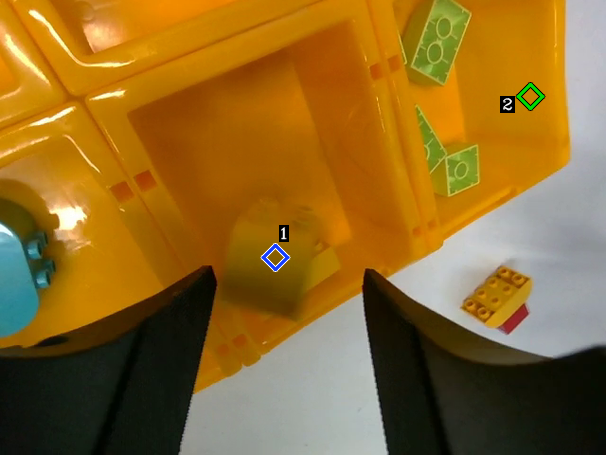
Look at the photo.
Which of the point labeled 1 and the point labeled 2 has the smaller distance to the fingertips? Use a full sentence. Looking at the point labeled 1 and the point labeled 2, the one closer to the robot's fingers is the point labeled 1.
